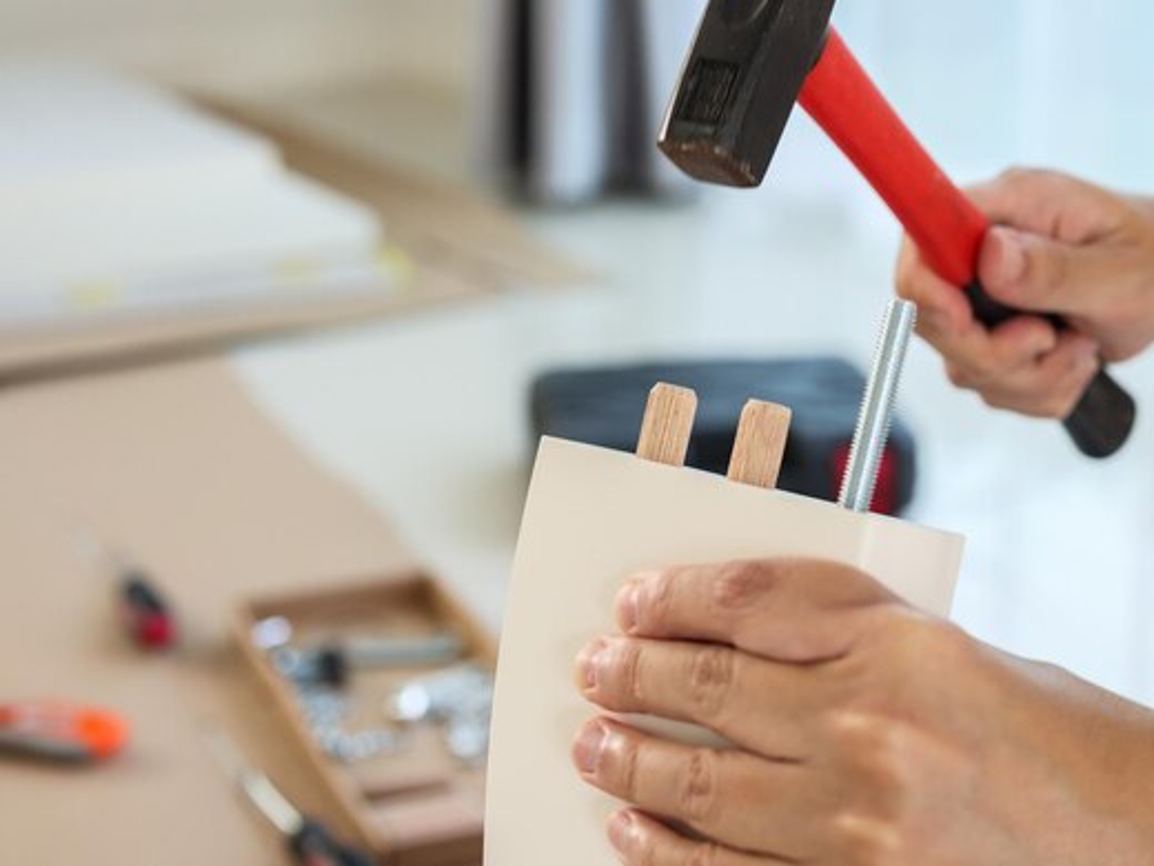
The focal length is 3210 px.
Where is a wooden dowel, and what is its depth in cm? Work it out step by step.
Location: (760, 445)
Edge pixels: (748, 485), (768, 403)
Apparent span = √((768 − 748)² + (485 − 403)²) = 84 px
Physical span ≈ 2.1 cm
Distance = focal length × physical span ÷ apparent span = 3210 × 2.1 ÷ 84 = 80.2 cm
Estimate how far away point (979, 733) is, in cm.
74.1
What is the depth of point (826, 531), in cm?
78.5
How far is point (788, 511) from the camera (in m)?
0.788
